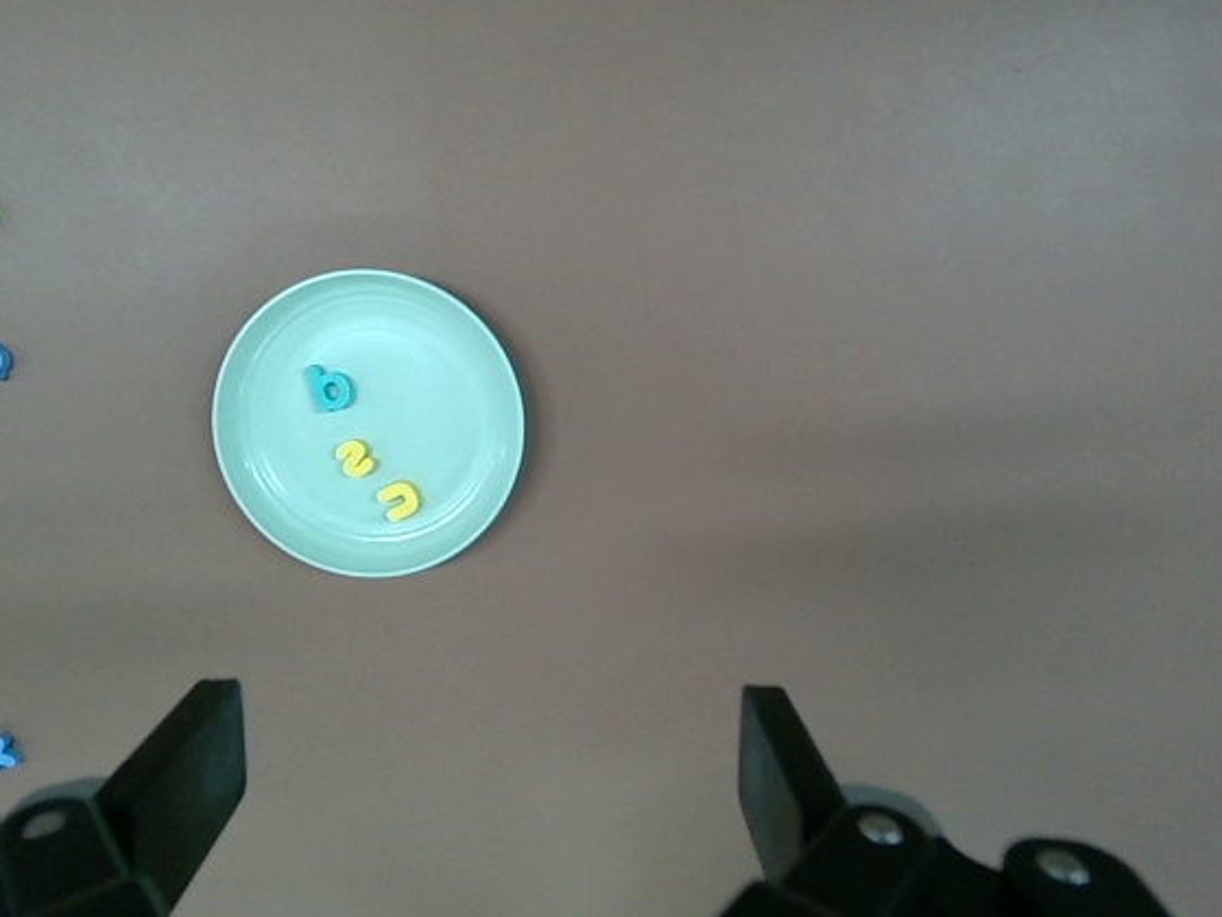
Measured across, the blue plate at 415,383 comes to 197 millimeters.
